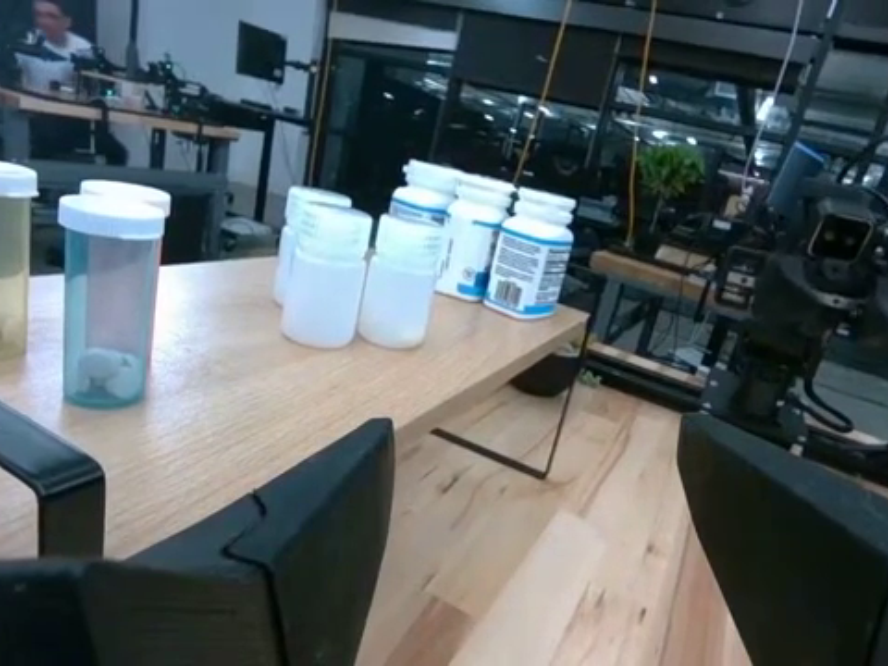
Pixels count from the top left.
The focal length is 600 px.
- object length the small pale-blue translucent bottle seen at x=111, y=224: 2.5 inches
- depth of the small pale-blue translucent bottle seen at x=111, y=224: 6.4 inches
